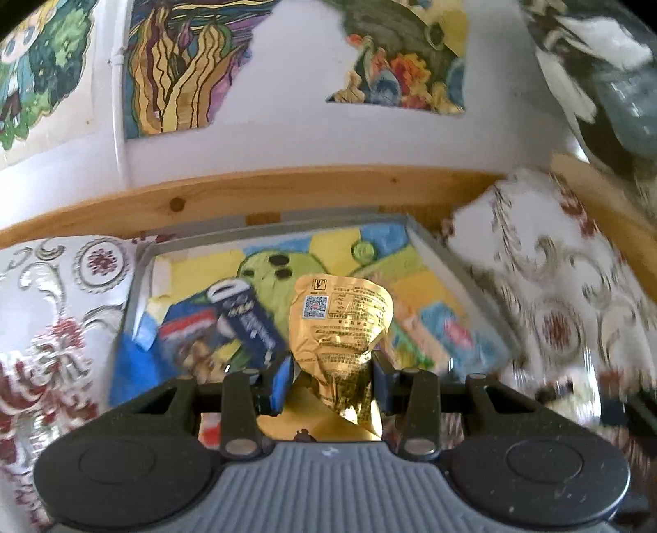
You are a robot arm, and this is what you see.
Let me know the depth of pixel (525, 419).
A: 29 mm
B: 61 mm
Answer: B
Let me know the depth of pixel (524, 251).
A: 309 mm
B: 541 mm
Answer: A
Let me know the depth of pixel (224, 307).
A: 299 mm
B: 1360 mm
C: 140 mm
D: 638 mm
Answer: A
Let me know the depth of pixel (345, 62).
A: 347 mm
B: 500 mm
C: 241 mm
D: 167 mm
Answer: A
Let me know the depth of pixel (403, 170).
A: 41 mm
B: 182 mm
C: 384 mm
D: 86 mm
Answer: C
